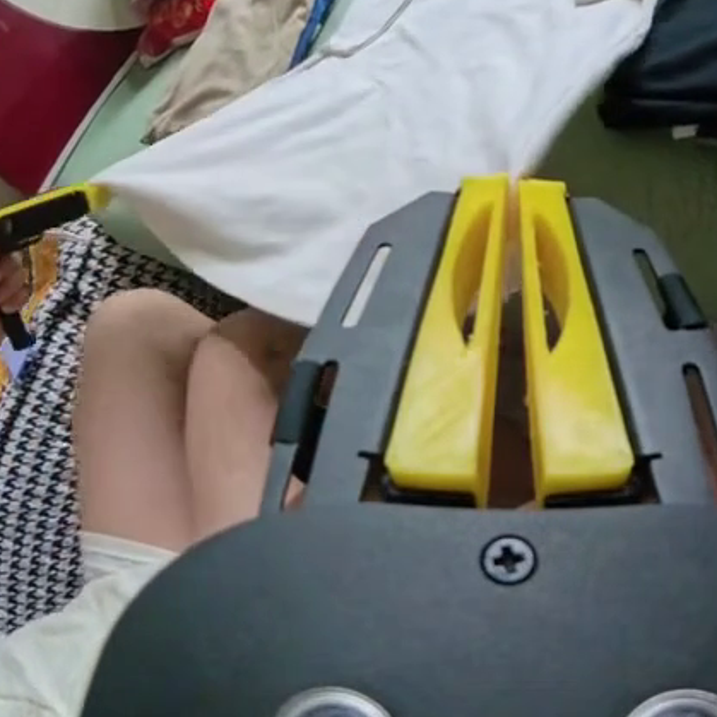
Query: Pick the nearer of pixel 630,420 and pixel 608,183.
Result: Pixel 630,420.
Query: What is the distance between pixel 230,551 and pixel 630,420, measured point to point (mm)? No need to be exact.
Result: Around 58 mm.
Query: How much distance separates the camera from pixel 478,517 (mm)? No need to be exact.
Result: Around 58 mm.
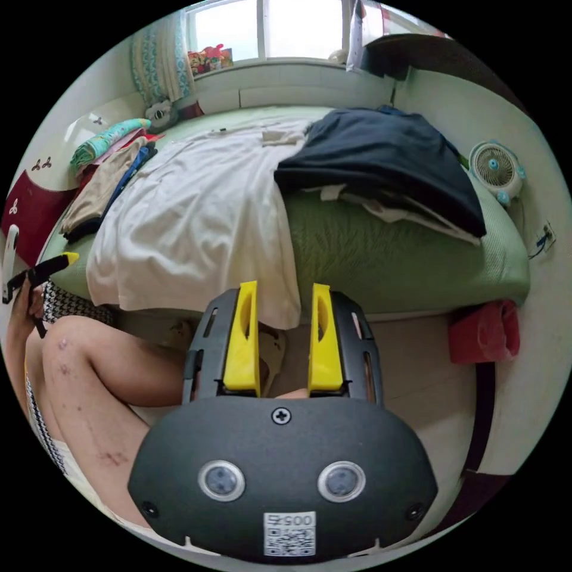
Query: Pick the nearer of pixel 279,267 and pixel 161,203.
Result: Pixel 279,267.
Query: What is the distance between pixel 406,161 and pixel 161,203, measured point to point (mm)? No need to be exact.
Result: Around 360 mm.
Query: How much distance separates the camera from pixel 376,261 (mm)? No need to be exact.
Result: Around 178 mm.
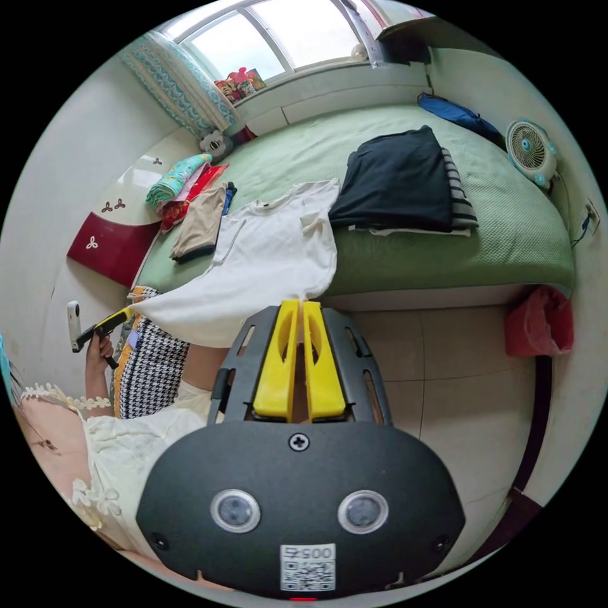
Query: Pick the nearer of pixel 357,207 and pixel 396,411.
Result: Pixel 357,207.
Query: What is the distance between pixel 426,396 and pixel 357,207, measured point to point (mm)? No need to be exact.
Result: Around 728 mm.
Query: How much distance separates the camera from pixel 394,159 (mm)? No need to be exact.
Result: Around 308 mm.
